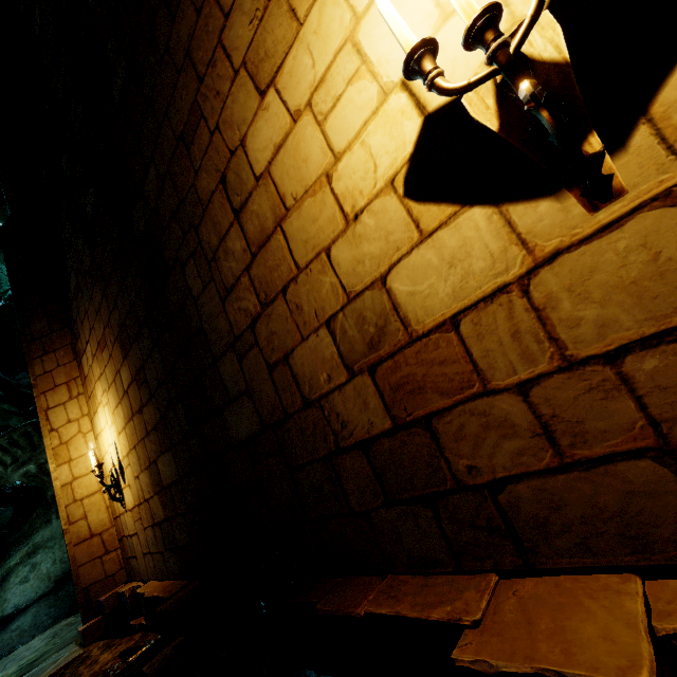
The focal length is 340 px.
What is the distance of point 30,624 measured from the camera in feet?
24.8

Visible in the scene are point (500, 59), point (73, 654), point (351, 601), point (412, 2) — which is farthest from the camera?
point (73, 654)

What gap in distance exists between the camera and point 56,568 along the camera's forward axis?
8117 millimetres

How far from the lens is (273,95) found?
1.92 metres

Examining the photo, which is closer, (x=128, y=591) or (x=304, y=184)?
(x=304, y=184)

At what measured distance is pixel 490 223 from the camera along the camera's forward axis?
4.02 ft

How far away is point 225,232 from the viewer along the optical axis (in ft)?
7.89

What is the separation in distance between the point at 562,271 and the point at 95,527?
7.35 meters

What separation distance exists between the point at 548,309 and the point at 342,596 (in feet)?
5.67

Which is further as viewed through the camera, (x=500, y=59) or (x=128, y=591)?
(x=128, y=591)

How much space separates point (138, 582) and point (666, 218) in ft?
22.2

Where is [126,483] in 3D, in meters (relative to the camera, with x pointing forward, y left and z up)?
(4.86, 3.04, -2.09)

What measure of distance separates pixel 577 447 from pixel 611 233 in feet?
2.27

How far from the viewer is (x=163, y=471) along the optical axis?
3.77 m

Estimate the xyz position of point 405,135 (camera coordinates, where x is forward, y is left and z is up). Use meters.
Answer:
(1.41, -0.28, 0.84)

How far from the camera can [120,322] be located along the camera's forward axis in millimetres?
4246

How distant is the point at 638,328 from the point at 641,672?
858 millimetres

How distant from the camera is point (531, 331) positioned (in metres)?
1.18

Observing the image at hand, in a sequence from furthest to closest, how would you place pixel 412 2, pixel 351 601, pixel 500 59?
pixel 351 601 > pixel 412 2 > pixel 500 59

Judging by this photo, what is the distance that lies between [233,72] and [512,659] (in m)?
3.11

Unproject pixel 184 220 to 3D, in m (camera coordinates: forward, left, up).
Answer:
(2.81, 1.28, 0.98)

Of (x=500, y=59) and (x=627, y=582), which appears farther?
(x=627, y=582)

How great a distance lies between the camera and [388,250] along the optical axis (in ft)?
5.00
